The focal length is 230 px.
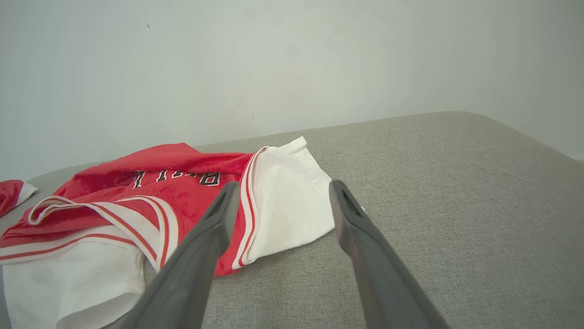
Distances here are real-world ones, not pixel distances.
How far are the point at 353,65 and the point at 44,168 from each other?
1023 millimetres

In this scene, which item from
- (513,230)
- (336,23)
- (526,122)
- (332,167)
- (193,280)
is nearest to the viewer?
(193,280)

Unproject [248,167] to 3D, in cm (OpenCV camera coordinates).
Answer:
(-5.1, -1.7, 25.6)

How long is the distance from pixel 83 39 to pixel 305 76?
54.9 centimetres

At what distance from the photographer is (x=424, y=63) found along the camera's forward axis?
0.521 m

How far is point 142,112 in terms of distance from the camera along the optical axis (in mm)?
605

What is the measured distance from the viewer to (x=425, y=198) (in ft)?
0.760

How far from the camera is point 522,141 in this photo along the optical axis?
0.304 meters

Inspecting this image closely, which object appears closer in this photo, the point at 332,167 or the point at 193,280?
the point at 193,280

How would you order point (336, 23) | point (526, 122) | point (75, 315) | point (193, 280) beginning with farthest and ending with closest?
point (526, 122) → point (336, 23) → point (75, 315) → point (193, 280)

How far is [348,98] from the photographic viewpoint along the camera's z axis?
0.571 meters

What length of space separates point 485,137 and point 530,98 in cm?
42.7

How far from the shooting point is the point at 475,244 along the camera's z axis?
0.602ft

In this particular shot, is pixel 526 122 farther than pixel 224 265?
Yes

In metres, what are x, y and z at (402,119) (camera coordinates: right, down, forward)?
(0.210, -0.119, 0.424)

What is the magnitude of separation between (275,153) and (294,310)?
16.4cm

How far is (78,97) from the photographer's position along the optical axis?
58.5 centimetres

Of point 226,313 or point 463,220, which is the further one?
point 463,220

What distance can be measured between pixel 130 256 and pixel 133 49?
556 millimetres

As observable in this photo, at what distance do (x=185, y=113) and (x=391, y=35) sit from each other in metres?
0.546

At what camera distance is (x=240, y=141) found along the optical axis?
1.466ft

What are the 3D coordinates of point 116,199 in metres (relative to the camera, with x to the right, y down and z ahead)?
(-0.211, 0.020, 0.261)

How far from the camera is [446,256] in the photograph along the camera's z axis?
0.179m
